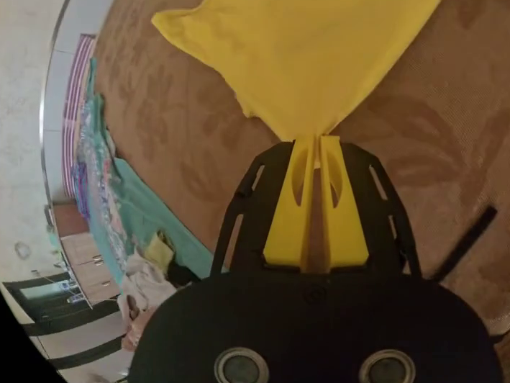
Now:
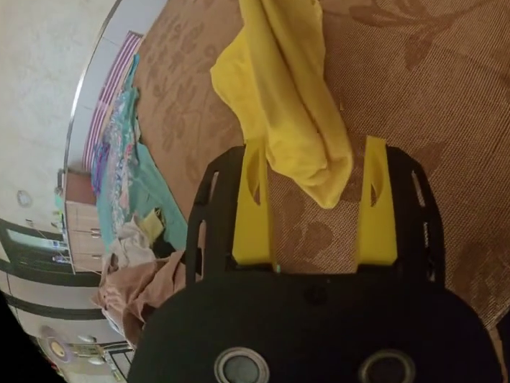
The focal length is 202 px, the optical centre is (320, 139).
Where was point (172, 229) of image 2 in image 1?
[185, 251]
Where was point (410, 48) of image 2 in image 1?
[459, 4]
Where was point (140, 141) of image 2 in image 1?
[117, 155]
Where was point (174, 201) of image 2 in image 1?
[177, 219]
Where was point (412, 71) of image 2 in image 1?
[468, 31]
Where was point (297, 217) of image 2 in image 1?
hidden
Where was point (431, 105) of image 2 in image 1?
[493, 69]
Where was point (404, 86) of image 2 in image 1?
[463, 47]
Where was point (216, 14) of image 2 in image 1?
out of view
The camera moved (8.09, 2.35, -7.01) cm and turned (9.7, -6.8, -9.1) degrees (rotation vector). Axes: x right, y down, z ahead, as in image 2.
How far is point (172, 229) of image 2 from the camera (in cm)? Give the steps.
In image 1: (185, 251)
Lens distortion: too large to triangulate
Depth ≈ 38.6 cm
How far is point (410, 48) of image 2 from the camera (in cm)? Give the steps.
In image 1: (459, 4)
Lens distortion: too large to triangulate
Depth ≈ 23.9 cm
